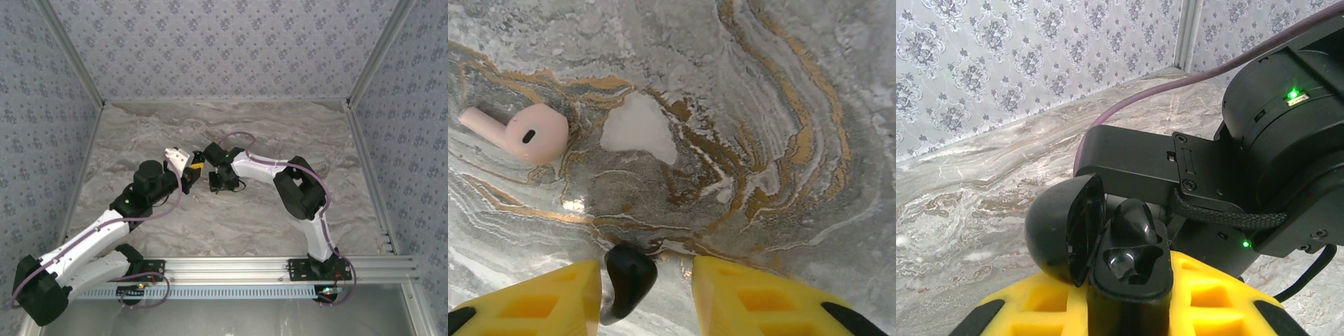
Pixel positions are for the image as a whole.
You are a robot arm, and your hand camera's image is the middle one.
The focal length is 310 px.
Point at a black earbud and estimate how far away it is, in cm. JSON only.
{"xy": [628, 277], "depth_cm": 8.8}
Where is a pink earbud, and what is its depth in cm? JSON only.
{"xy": [528, 131], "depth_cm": 7.8}
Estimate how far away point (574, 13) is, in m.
0.08
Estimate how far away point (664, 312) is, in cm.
10.1
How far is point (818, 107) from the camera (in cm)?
7.3
